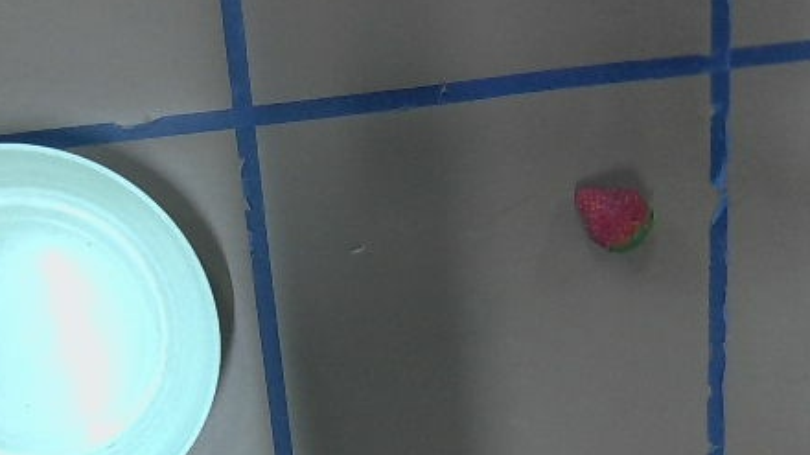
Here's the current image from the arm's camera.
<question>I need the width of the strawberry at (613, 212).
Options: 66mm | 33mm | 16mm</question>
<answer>33mm</answer>
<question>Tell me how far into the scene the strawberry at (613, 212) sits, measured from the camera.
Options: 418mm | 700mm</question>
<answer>418mm</answer>
